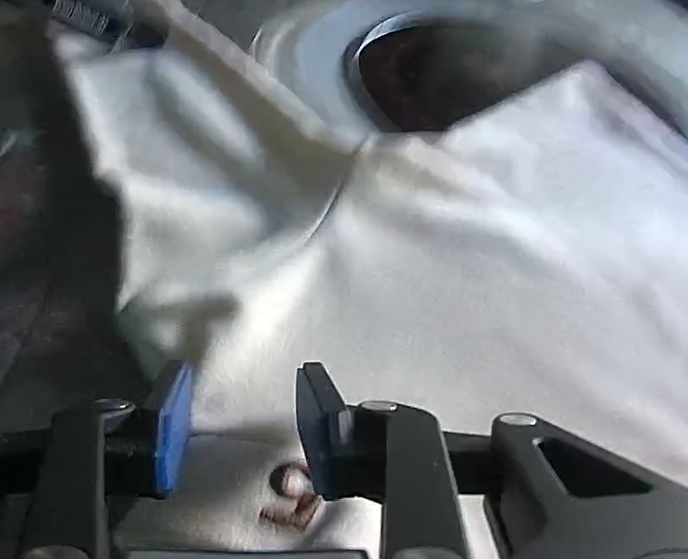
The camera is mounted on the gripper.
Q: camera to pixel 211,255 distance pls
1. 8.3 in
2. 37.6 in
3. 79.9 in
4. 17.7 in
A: 1
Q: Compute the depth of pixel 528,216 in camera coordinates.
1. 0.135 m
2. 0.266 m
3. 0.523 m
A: 2
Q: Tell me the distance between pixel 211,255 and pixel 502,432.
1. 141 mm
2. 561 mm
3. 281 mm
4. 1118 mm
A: 1
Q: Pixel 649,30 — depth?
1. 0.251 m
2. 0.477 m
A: 2
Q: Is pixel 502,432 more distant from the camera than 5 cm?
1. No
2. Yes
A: 2
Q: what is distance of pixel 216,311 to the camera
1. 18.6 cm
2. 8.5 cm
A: 1
